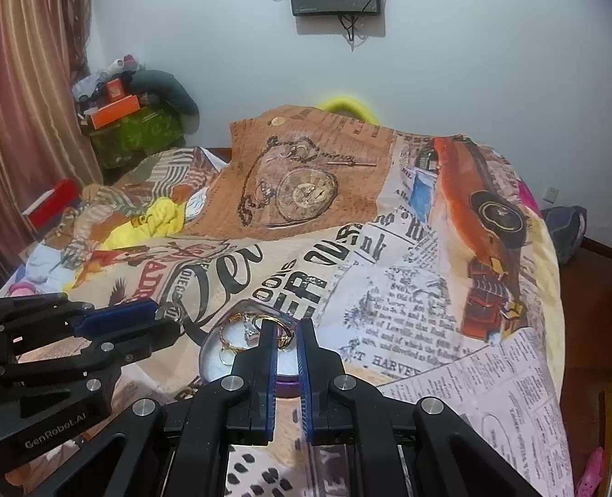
Is point <325, 45> nearer to the point the photo was taken from than point <121, 263>? Return a boolean.
Answer: false
Is point <277, 405> set back farther from the camera than point <125, 129>? Return a boolean.
Answer: false
How far does point <391, 70> lie from the point of view of this shot? Don't use digits.
Answer: one hundred seven centimetres
how far away is point <455, 408> from the camera in this shot
Don't use digits.
Answer: nineteen centimetres
Please tell me the depth of point <401, 104> as seen from the camera. Don't use digits.
Answer: one hundred seventeen centimetres
Find the real distance, not the image one, between point <325, 45> and point <277, 405>. Don't use digits.
Answer: one hundred forty centimetres
